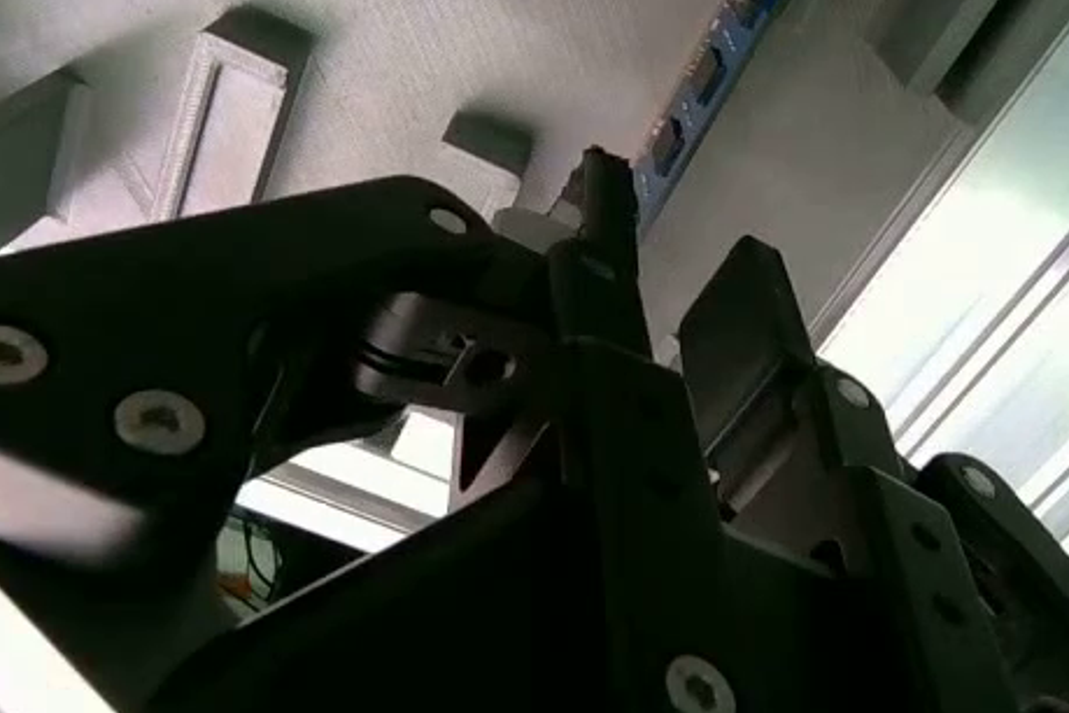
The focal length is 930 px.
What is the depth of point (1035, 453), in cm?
23.2
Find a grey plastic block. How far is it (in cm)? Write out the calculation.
Pixel: (250, 54)
Edge pixels: (180, 109), (281, 136)
Apparent size = sqrt((281 - 180)**2 + (136 - 109)**2) = 105 px
Physical size ~ 1.9 cm
Distance = focal length * physical size / apparent size = 930 * 1.9 / 105 = 16.8 cm
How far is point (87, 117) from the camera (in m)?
0.188
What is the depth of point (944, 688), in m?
0.075
